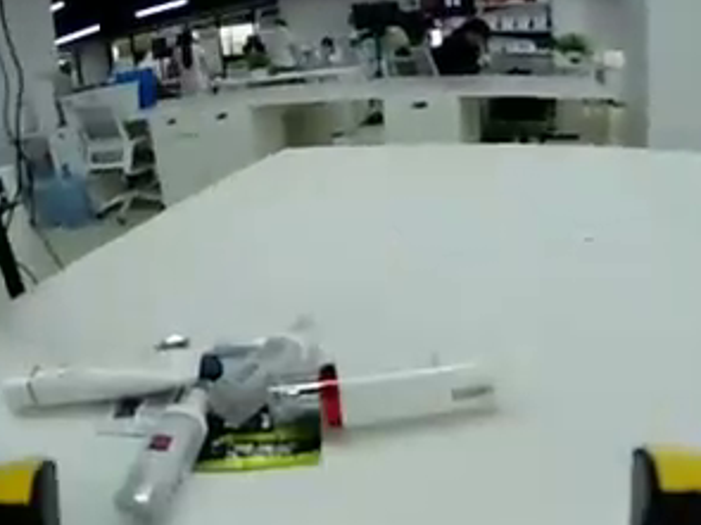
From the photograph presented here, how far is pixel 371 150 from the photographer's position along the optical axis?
1163mm

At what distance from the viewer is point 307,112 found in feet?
10.848

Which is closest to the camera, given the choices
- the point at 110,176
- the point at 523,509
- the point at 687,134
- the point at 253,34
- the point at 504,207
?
the point at 523,509

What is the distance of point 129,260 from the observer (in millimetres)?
669

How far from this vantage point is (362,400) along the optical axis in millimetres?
320

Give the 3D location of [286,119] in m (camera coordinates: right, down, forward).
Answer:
(-0.411, -0.912, 3.084)

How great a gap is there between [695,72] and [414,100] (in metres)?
1.560

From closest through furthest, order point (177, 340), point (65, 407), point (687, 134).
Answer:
1. point (65, 407)
2. point (177, 340)
3. point (687, 134)

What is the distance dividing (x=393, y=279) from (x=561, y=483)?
1.018ft

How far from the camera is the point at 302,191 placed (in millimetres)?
897

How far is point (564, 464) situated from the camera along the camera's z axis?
0.895 ft

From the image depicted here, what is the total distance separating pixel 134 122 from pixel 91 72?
2581 millimetres

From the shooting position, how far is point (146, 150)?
10.879ft

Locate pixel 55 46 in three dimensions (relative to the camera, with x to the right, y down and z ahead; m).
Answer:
(-2.932, -2.122, 3.979)

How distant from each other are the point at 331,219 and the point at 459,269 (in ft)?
0.833

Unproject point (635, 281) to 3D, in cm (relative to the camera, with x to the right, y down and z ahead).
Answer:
(30.0, 2.3, 46.3)

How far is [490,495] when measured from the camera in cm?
26.2

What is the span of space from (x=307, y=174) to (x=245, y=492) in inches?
31.54

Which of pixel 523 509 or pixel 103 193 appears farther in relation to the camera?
pixel 103 193

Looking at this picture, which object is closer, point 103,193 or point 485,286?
point 485,286

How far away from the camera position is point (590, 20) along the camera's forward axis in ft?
15.808

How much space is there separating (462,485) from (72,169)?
3.773 metres

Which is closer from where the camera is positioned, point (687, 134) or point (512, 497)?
point (512, 497)
